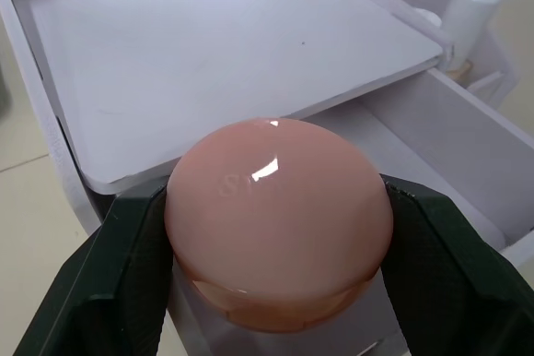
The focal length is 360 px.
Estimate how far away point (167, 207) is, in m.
0.091
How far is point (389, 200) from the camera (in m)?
0.090
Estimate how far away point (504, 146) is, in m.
0.139
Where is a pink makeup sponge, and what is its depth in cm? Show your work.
Location: (279, 218)
Endpoints: (212, 134), (346, 306)
Size in the image = √((346 - 212)² + (306 - 134)²) = 218 px
Actual size ≈ 5.5 cm
Depth = focal length × actual size / size in the image = 360 × 5.5 / 218 = 9.1 cm
